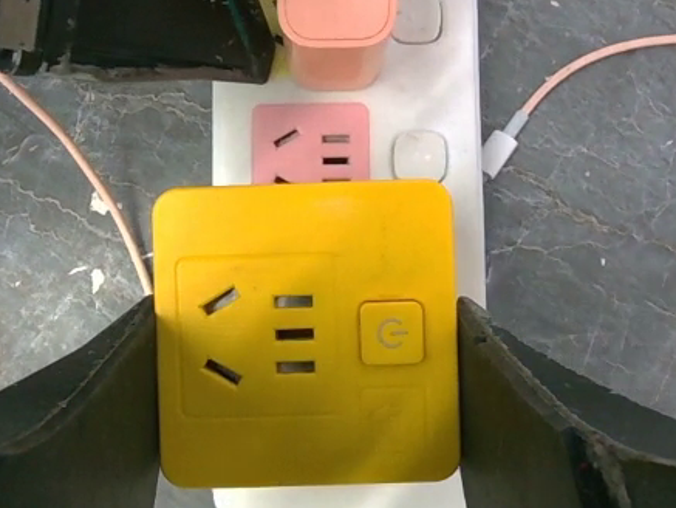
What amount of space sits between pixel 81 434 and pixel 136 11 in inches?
3.59

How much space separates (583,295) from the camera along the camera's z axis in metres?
0.221

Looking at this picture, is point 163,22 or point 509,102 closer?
point 163,22

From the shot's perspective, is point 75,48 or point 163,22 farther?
point 163,22

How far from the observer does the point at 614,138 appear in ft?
0.732

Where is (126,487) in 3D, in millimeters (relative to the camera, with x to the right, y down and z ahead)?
(-34, 38, 108)

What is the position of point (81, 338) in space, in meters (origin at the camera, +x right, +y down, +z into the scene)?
(-0.085, 0.028, 0.219)

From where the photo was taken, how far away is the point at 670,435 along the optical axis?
3.04 inches

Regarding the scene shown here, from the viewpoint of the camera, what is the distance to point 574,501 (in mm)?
78

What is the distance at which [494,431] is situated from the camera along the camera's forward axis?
111mm

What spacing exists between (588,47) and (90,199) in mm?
174

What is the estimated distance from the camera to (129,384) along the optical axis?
108 mm

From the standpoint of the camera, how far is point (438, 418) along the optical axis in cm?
12.8

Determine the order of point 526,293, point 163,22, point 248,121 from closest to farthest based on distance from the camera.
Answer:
point 163,22 < point 248,121 < point 526,293

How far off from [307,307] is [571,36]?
0.504 feet

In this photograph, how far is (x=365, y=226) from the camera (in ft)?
0.415

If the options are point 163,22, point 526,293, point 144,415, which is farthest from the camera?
point 526,293

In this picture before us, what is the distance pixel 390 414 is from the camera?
0.416ft

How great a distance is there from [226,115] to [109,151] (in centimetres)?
4.8

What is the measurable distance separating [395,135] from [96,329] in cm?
11.6

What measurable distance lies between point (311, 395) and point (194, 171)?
118 mm

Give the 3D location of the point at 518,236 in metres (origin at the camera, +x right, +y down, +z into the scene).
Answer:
(0.059, -0.006, 0.222)

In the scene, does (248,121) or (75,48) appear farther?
(248,121)
